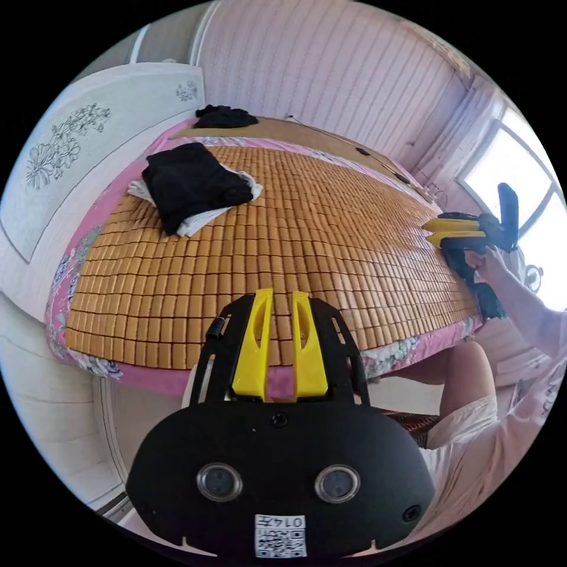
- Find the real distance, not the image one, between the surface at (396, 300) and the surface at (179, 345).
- 0.565 metres
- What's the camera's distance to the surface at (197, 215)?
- 0.370 metres
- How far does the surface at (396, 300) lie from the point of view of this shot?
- 0.442 metres
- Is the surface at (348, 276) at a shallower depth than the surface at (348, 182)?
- yes
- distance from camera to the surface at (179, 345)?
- 0.264 metres
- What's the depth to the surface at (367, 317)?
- 0.388 metres
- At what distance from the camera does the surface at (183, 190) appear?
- 0.362 metres
